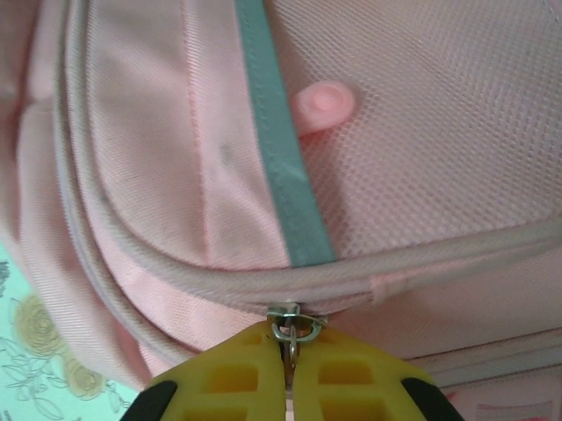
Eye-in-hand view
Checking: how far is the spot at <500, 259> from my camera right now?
83 mm
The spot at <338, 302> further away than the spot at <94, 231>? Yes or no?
no
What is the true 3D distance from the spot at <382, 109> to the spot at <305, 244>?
45 mm
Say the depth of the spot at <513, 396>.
114 mm
